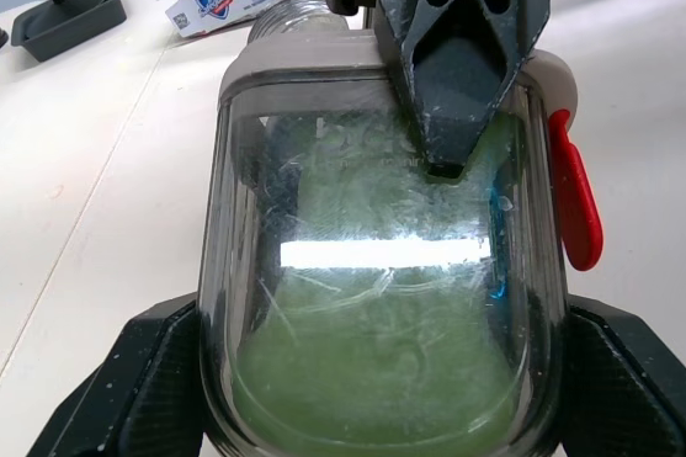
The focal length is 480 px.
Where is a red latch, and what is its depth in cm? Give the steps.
Pixel: (580, 223)
Edges: (550, 118), (591, 267)
Span in pixels = sqrt((591 - 550)^2 + (267 - 118)^2) = 155 px
Physical span ≈ 2.9 cm
Distance from the camera = focal length * physical span / span in pixels = 480 * 2.9 / 155 = 9.0 cm
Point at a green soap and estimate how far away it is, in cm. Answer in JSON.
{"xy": [372, 371], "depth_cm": 7.3}
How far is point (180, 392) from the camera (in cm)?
7.5
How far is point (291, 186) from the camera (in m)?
0.084
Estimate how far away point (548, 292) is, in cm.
7.8
